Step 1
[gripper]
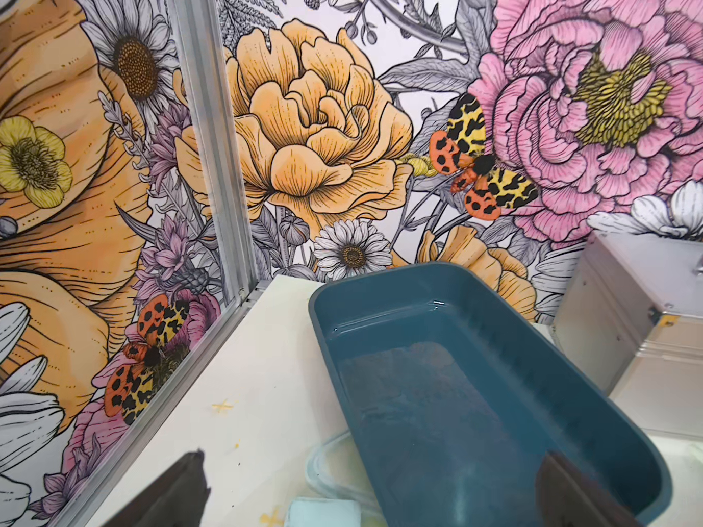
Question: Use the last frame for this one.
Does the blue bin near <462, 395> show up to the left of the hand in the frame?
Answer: No

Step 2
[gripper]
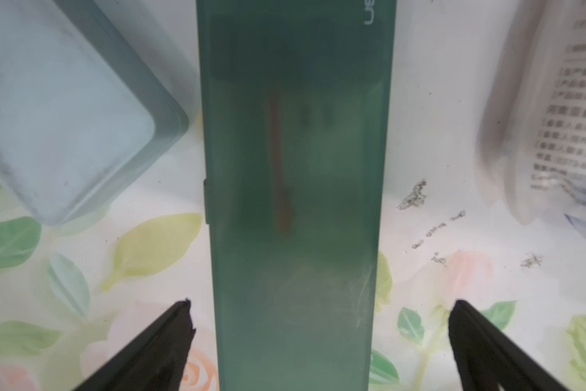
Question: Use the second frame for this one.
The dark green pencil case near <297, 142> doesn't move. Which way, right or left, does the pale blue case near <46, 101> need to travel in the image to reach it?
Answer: Right

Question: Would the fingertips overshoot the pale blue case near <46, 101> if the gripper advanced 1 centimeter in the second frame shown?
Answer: No

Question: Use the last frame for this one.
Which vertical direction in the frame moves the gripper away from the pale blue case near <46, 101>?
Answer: Down

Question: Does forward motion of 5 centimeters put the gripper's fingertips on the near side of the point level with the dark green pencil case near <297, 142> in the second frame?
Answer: No

